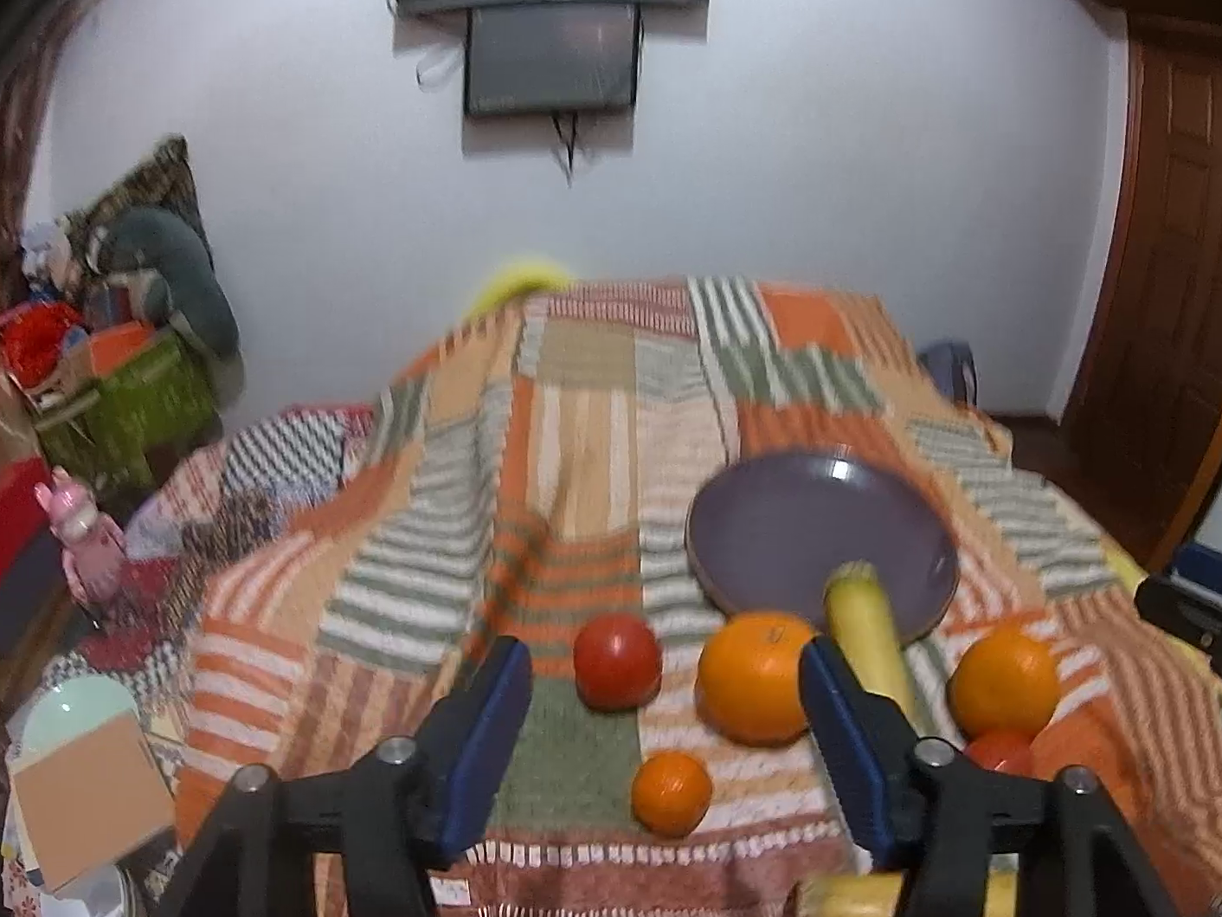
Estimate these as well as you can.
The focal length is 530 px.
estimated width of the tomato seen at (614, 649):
0.04 m
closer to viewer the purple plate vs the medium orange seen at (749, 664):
The medium orange
